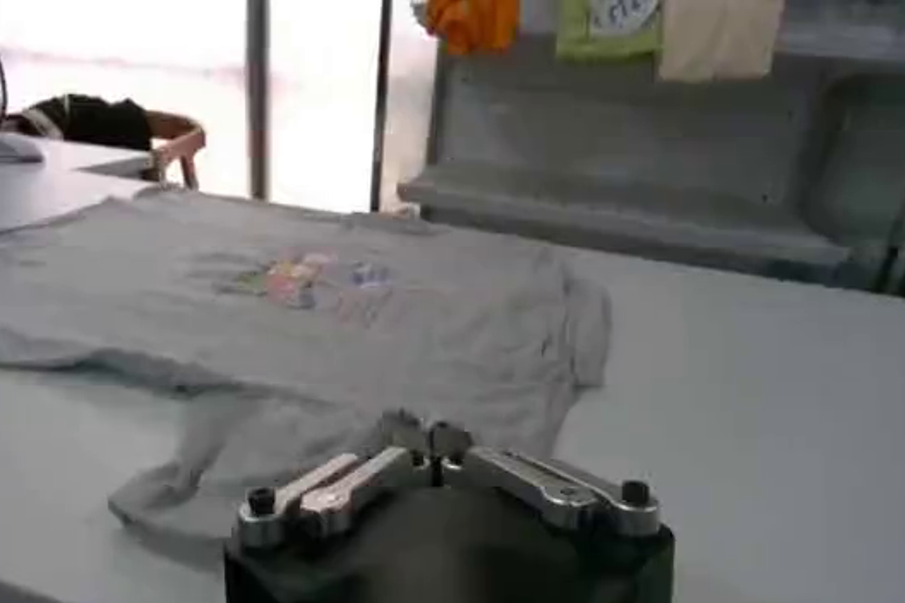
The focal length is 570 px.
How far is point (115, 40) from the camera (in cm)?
202.6
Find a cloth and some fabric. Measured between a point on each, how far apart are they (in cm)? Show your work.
Cloth: pixel (304, 321), depth ≈ 43.8 cm
Fabric: pixel (720, 24), depth ≈ 100.3 cm
Difference across the image ≈ 82.1 cm
Depth difference = 100.3 - 43.8 = 56.5 cm
Distance = √(difference across the image² + depth difference²) = √(82.1² + 56.5²) = 99.7 cm
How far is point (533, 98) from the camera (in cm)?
147.2
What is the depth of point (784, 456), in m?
0.324
